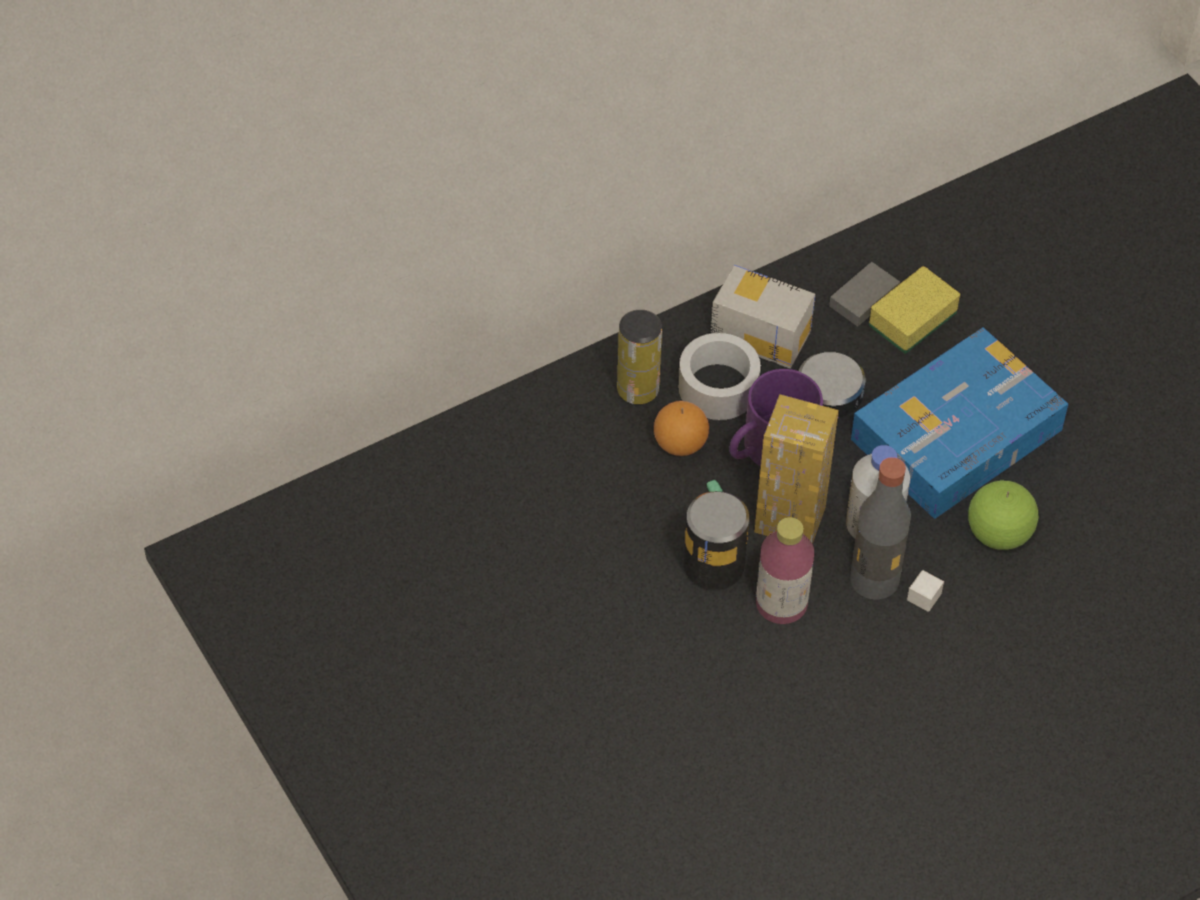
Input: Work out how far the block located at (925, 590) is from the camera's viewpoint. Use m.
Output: 3.49
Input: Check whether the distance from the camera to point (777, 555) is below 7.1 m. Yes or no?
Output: Yes
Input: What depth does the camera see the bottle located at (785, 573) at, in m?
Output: 3.41
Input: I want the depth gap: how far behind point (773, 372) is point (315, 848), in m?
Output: 0.62
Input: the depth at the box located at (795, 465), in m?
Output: 3.44
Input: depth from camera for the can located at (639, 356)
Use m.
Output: 3.60
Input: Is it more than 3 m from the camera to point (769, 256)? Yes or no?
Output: Yes
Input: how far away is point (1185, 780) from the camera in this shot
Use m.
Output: 3.38
